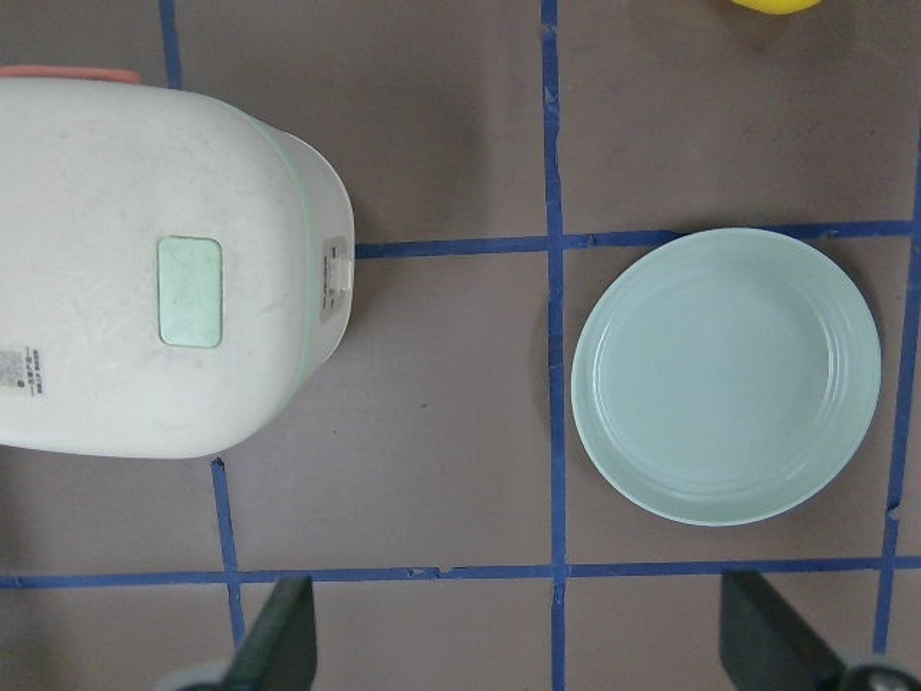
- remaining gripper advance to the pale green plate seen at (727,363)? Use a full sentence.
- In the gripper's forward direction, the gap from the tips to the pale green plate seen at (727,363) measures 29.4 cm.
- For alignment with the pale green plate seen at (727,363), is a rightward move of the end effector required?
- Yep
